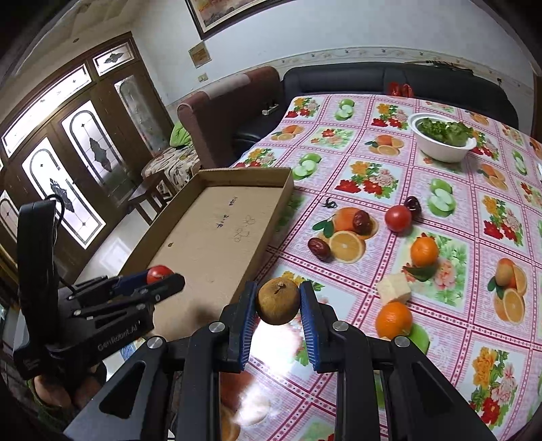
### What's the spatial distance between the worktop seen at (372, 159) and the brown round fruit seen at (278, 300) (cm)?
They're about 33 cm apart.

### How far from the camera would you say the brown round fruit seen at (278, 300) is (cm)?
Roughly 10 cm.

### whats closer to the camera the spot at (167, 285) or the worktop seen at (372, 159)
The spot at (167, 285), it seems.

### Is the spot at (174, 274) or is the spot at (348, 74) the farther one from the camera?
The farther one is the spot at (348, 74).

